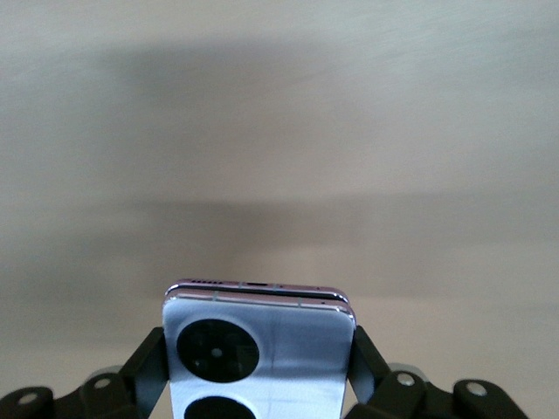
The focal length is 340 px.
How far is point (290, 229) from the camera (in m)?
0.255
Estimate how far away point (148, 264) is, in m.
0.275
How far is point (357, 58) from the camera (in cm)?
20.3
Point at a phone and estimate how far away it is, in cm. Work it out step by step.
Position in the image: (253, 355)
Opposite edges: (168, 352), (349, 352)
Size in the image = 349 - 168 = 181 px
Actual size ≈ 7.2 cm
Depth = focal length · actual size / size in the image = 340 · 7.2 / 181 = 13.5 cm
